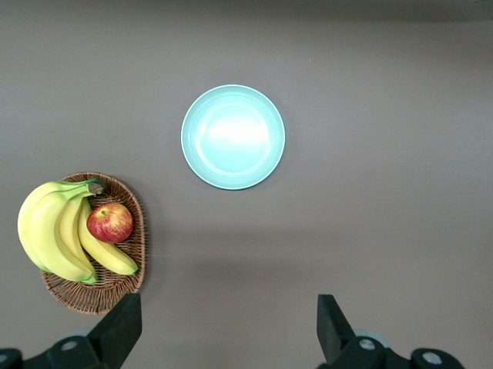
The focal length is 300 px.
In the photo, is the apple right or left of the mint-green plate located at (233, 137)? left
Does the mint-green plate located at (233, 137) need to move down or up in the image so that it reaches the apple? down
